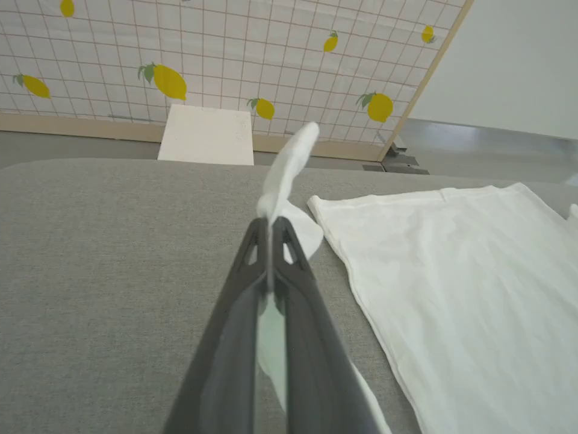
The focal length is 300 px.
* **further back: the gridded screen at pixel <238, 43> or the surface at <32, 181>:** the gridded screen at pixel <238, 43>
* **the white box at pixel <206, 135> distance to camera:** 0.741 m
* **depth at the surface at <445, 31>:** 0.744 m
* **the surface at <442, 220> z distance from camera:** 0.377 m
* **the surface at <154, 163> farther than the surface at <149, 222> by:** 0.062 m
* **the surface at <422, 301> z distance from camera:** 0.292 m
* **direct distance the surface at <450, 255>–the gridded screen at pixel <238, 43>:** 0.652 m
